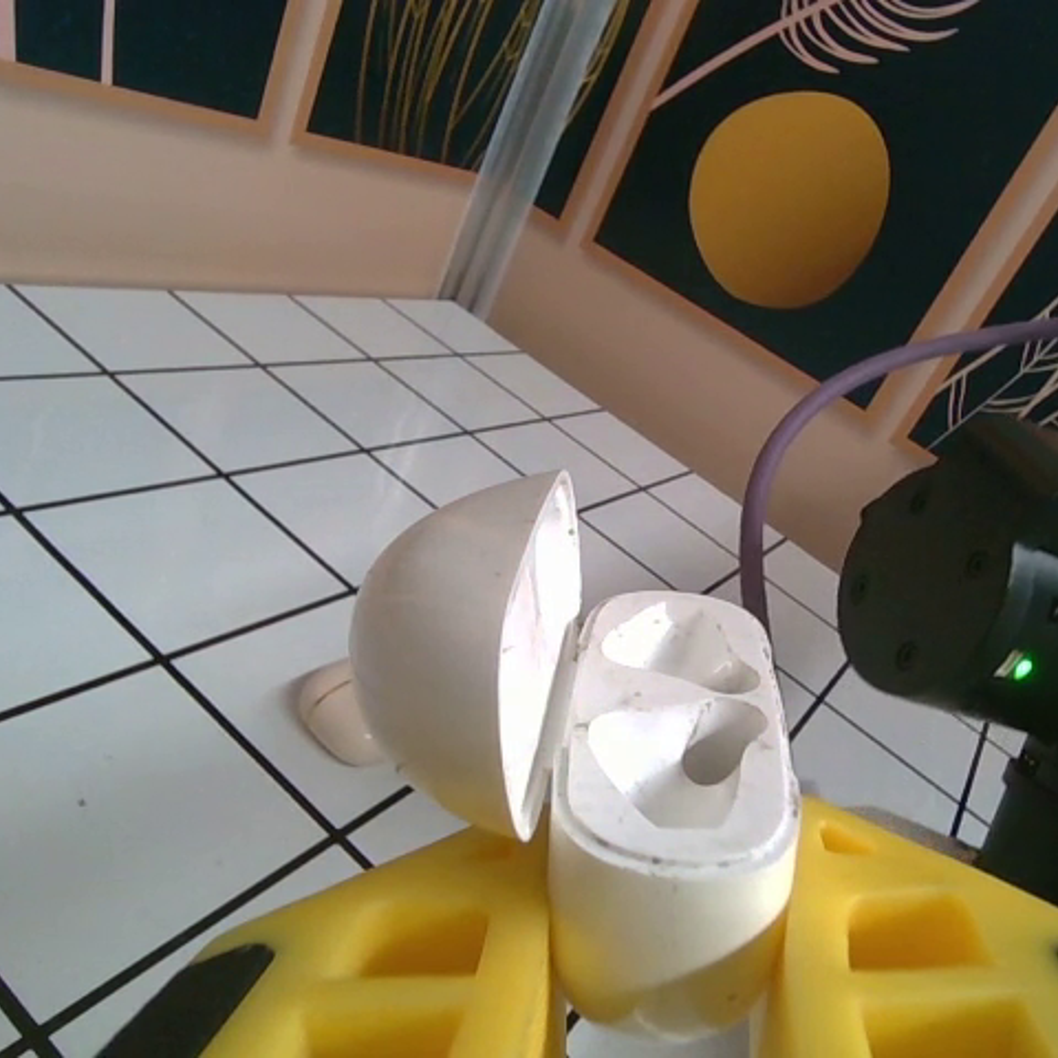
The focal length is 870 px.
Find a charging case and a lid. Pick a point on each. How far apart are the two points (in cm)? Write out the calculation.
Charging case: pixel (640, 717), depth ~ 7.7 cm
Lid: pixel (470, 605), depth ~ 7.2 cm
Offset across the image ~ 1.7 cm
Depth offset = 7.7 - 7.2 = 0.5 cm
Straight-line distance = sqrt(offset across the image**2 + depth offset**2) = sqrt(1.7**2 + 0.5**2) = 1.8 cm
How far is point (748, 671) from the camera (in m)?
0.09
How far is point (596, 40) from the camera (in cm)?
78.6
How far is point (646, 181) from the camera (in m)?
0.80
